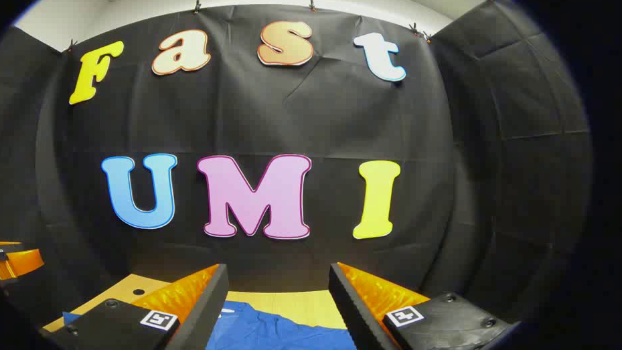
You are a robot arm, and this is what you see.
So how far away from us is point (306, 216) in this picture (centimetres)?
65.8 cm

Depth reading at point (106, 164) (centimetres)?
50.0 cm

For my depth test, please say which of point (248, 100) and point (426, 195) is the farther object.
point (426, 195)

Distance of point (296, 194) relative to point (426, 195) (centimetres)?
49.3 cm

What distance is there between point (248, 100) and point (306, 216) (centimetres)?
43.7 cm

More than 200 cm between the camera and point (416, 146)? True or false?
false

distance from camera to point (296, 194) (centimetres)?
63.7 cm

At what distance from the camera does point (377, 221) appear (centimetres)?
70.2 cm

